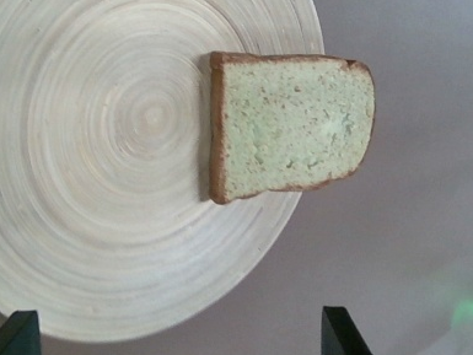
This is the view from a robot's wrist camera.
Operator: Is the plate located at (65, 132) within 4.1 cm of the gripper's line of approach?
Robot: No
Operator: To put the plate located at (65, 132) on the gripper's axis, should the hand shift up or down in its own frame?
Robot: Up
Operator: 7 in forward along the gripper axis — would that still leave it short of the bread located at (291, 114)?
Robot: Yes
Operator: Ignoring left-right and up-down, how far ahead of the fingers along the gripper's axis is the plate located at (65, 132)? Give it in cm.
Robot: ~14.0 cm
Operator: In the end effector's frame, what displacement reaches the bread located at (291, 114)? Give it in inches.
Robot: Right 2.8 in; up 2.4 in; forward 8.5 in
